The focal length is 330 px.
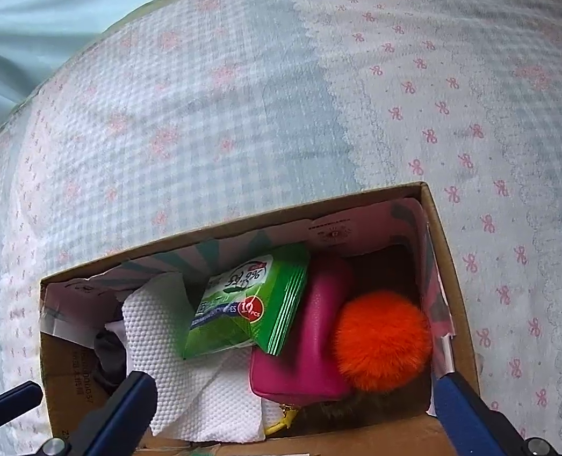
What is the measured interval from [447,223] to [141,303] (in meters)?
0.255

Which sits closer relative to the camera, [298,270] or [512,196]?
[298,270]

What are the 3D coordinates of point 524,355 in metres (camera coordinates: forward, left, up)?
(0.195, -0.196, -0.094)

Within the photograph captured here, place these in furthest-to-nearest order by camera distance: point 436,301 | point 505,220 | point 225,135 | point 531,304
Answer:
point 225,135 > point 505,220 > point 531,304 > point 436,301

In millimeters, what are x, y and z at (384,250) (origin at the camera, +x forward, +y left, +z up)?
(252, -82, -16)

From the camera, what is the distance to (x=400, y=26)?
321 millimetres

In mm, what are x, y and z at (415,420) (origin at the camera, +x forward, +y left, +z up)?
(192, -97, -135)

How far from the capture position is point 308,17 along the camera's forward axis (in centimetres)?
36.6

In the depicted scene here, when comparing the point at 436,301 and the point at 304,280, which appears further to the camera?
the point at 304,280

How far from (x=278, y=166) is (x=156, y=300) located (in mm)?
165

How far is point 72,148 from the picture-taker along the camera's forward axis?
443 millimetres

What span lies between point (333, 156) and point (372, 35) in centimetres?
17.5

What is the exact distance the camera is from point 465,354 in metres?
0.136

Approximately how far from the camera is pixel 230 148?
0.336m

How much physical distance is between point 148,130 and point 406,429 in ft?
1.384

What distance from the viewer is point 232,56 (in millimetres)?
382

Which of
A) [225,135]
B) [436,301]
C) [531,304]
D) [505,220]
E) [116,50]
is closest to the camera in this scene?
[436,301]

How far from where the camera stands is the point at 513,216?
232 millimetres

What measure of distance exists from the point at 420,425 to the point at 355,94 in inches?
11.88

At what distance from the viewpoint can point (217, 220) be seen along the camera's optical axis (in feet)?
1.033

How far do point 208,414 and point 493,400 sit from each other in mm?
235

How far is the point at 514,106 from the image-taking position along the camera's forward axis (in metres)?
0.256
